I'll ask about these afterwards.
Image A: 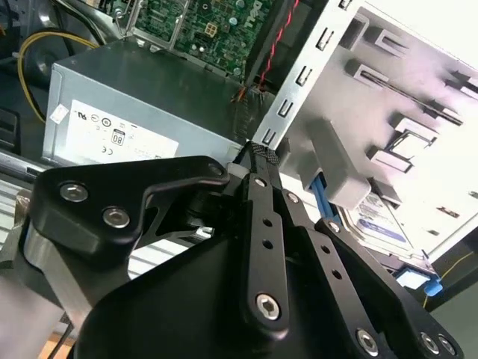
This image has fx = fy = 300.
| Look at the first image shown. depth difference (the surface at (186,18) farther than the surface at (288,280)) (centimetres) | 21.2 |
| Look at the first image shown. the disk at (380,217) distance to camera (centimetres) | 32.8 |
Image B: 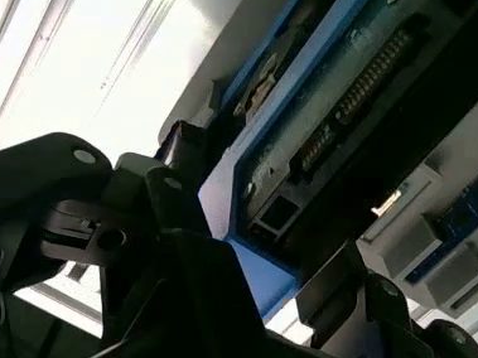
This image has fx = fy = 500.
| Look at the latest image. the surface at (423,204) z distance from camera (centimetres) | 28.3 |
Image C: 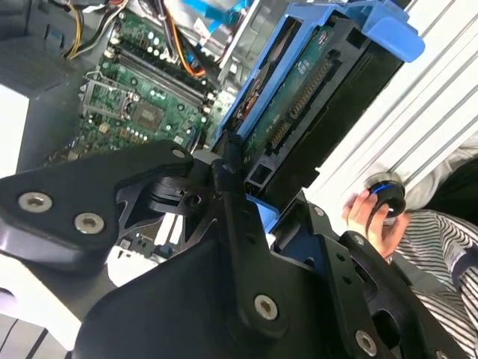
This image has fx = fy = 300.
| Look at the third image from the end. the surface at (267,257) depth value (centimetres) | 7.8 |
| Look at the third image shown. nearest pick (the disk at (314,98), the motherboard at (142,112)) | disk |
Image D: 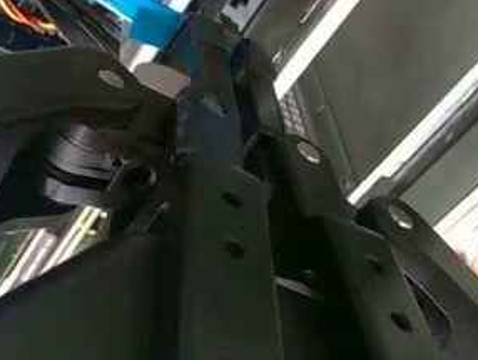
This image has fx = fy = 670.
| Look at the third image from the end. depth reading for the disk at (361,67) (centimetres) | 10.7 |
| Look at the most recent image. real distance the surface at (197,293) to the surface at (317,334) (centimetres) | 2.2 |
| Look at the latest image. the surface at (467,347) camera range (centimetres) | 10.5 |
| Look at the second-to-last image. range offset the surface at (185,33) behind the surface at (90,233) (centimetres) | 29.1 |
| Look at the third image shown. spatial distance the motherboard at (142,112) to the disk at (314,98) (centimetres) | 39.0 |
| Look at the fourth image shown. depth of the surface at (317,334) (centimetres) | 8.9 |
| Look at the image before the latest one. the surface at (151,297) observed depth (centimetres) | 6.2 |
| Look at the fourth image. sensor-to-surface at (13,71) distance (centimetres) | 9.5 |
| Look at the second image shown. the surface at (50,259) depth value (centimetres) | 9.7 |
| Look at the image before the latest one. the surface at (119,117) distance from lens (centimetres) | 45.2 |
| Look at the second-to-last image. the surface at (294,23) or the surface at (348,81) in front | surface at (348,81) |
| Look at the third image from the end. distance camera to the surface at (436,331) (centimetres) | 11.4 |
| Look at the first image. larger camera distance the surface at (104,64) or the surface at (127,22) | surface at (127,22) |
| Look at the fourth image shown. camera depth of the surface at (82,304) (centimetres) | 7.4 |
